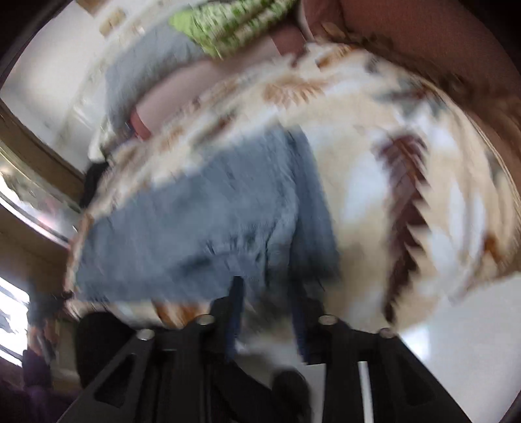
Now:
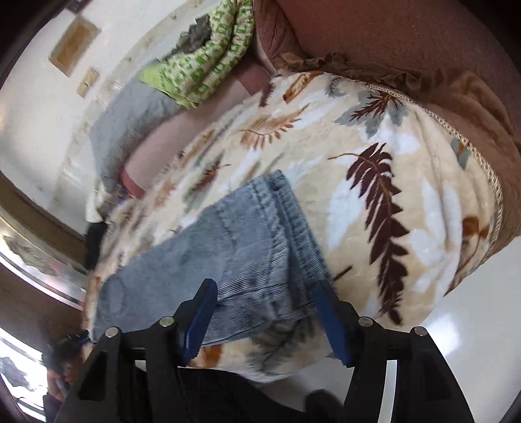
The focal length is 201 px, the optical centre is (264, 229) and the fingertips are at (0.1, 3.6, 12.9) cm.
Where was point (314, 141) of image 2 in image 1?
[343, 110]
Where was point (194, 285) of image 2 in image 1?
[186, 236]
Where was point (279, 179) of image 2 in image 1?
[299, 136]
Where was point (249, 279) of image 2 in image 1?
[246, 238]
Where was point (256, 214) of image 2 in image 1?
[268, 168]
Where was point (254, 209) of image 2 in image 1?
[266, 162]
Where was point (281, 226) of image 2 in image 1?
[292, 183]
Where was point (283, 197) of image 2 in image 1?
[301, 156]
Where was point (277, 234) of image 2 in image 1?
[287, 192]
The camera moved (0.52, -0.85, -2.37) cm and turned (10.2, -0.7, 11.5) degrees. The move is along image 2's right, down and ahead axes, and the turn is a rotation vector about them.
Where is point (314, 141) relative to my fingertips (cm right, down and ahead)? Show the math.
In image 1: (343, 110)
Lens distortion: too large to triangulate
Depth by eye ~ 26.7 cm
Right of the camera ~ 7.4 cm
Down from the camera ~ -13.0 cm
Offset = (right, down, depth) - fingertips = (7.4, -13.0, 26.7) - (0.1, 3.6, 12.9) = (7.3, -16.6, 13.8) cm
Would the fingertips close on that exact spot? no
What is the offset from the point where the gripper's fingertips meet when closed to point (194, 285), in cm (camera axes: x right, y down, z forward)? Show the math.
In image 1: (186, 236)
Lens distortion: small
With the camera's turn undone = (186, 236) rotated by (-10.2, 0.7, -11.5) degrees = (193, 288)
Disparity in y = 288 - 285 = 3 px, too small to triangulate
Depth by eye ~ 23.5 cm
Right of the camera ~ -8.8 cm
Down from the camera ~ 7.1 cm
Offset = (right, down, depth) - fingertips = (-8.8, 7.1, 23.5) - (0.1, 3.6, 12.9) = (-8.9, 3.5, 10.6) cm
Would the fingertips close on that exact spot? no
